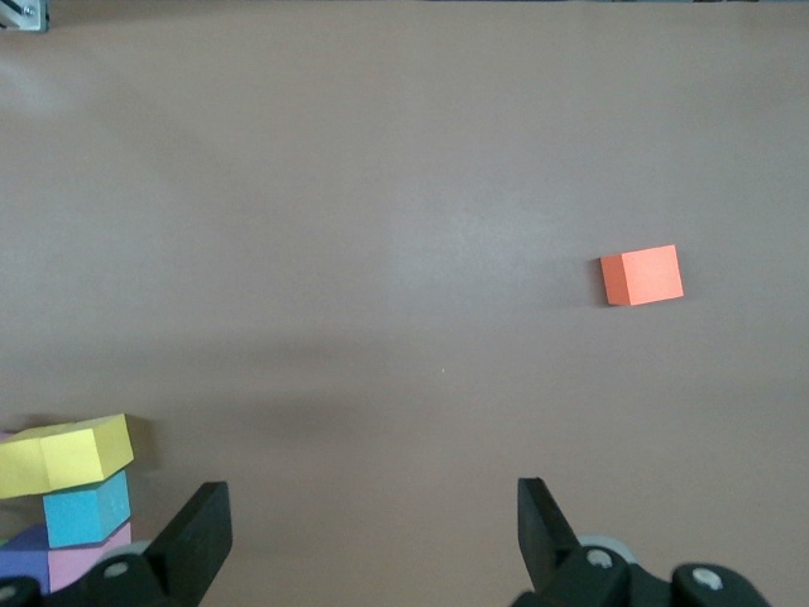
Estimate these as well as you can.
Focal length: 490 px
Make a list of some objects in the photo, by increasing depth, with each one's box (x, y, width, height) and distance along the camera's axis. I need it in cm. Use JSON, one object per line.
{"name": "yellow cube", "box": [0, 435, 51, 63], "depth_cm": 53.4}
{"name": "yellow cube", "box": [40, 415, 94, 76], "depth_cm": 53.4}
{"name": "light blue cube", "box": [43, 470, 87, 79], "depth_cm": 53.6}
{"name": "orange cube", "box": [600, 244, 84, 62], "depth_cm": 54.1}

